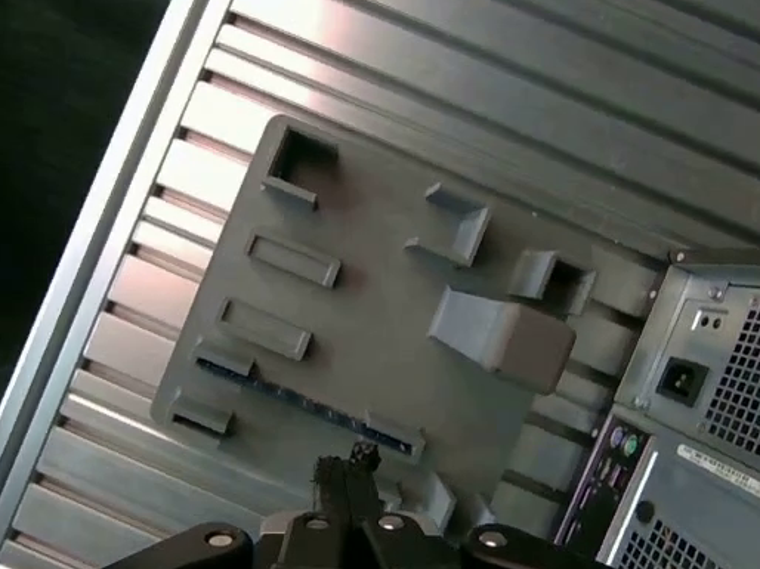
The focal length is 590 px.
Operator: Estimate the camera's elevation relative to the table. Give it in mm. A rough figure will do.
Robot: 368
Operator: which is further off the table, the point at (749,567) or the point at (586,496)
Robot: point at (749,567)
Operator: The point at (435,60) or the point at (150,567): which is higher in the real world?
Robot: point at (150,567)
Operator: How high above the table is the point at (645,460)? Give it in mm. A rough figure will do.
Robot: 59
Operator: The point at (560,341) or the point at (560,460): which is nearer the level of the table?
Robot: point at (560,460)
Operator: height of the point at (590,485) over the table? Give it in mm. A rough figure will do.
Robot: 20
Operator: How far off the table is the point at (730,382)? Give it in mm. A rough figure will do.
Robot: 72
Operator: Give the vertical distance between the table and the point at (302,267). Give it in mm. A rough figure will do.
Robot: 16
